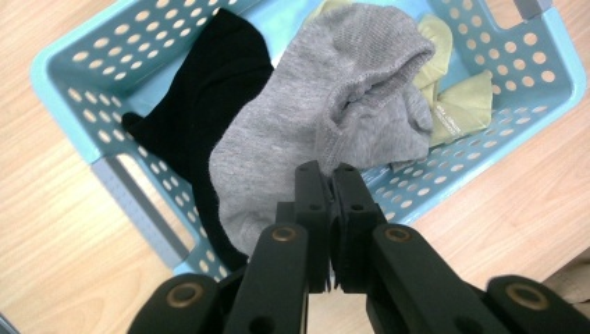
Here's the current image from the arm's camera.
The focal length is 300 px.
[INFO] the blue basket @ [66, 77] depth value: 7.3 inches
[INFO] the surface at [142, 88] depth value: 9.8 inches
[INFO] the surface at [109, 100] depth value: 8.7 inches
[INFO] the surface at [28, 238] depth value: 10.0 inches
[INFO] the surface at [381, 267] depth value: 2.6 inches
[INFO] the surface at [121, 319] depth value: 10.6 inches
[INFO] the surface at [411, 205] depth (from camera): 8.2 inches
